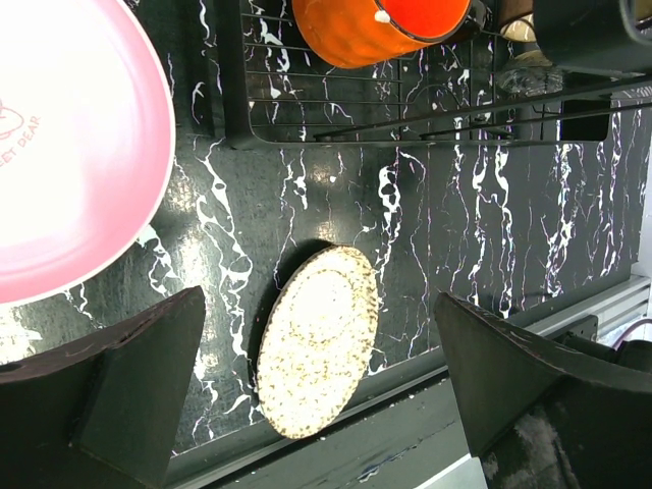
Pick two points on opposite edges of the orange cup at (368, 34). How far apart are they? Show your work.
Physical span ≈ 9.8 cm
Endpoints: (302, 34), (451, 34)
Apparent span = 451 - 302 = 149 px
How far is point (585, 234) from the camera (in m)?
0.582
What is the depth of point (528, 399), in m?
0.084
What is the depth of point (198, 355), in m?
0.298
